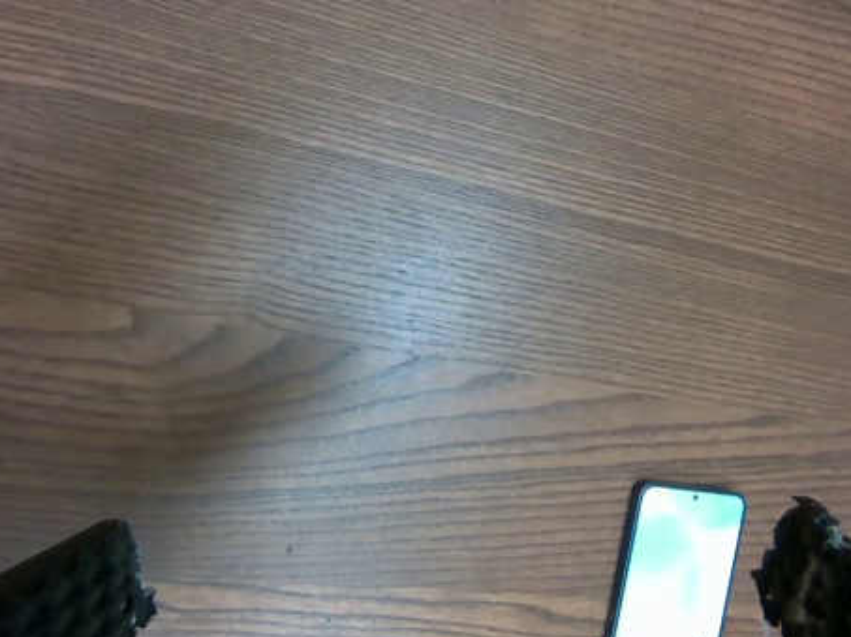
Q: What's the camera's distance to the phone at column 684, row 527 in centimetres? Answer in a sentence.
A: I'd say 35.3 centimeters.
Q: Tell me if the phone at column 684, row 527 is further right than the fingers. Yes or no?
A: yes
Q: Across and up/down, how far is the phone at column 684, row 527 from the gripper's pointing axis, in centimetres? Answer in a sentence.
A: Move the gripper 14.4 centimeters to the right and 18.1 centimeters down.
